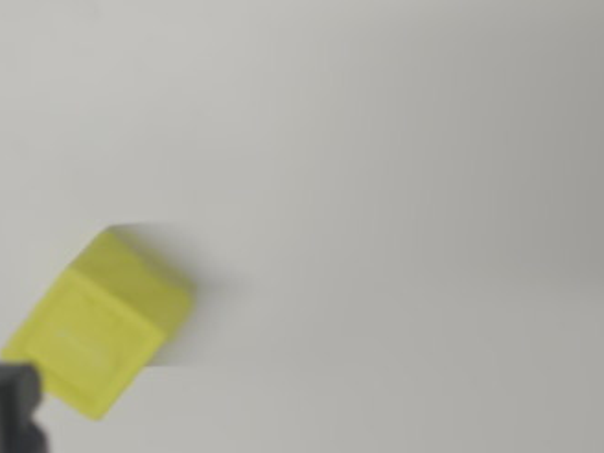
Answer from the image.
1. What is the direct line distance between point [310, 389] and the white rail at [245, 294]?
not in this picture
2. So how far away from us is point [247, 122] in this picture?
454 mm
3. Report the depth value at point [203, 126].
457 mm
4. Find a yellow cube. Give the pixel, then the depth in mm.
[100, 321], 435 mm
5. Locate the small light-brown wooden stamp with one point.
not in view
